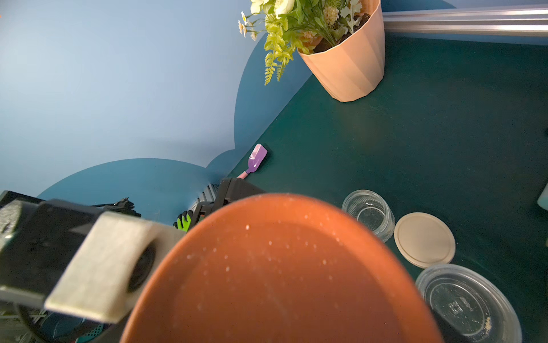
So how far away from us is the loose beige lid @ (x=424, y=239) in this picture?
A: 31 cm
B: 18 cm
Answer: A
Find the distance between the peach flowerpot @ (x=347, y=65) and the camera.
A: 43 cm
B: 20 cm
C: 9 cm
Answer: A
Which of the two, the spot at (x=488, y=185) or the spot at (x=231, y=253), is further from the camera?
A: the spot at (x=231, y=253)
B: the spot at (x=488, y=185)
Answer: B
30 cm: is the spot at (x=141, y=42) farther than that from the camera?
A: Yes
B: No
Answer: A
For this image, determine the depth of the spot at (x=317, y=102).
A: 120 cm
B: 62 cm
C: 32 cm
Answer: B
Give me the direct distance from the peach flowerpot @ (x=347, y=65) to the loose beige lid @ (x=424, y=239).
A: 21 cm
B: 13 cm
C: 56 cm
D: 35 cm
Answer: D
